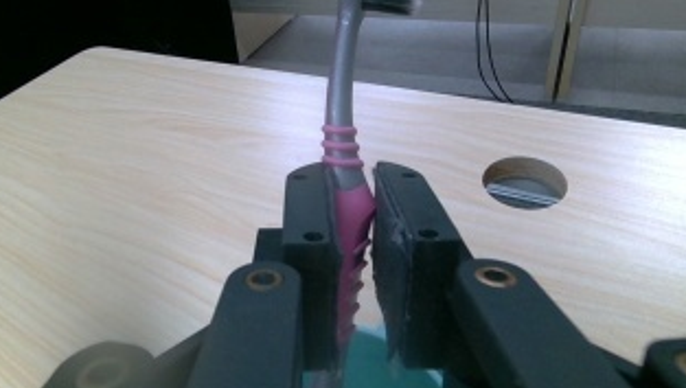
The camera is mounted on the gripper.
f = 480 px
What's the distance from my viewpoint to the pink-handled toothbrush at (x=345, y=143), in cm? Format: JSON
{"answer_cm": 9.6}
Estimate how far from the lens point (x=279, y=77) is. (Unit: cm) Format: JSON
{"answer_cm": 46.4}
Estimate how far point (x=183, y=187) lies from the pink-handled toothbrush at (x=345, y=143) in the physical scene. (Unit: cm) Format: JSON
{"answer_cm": 28.8}
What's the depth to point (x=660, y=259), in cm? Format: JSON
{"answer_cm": 26.3}
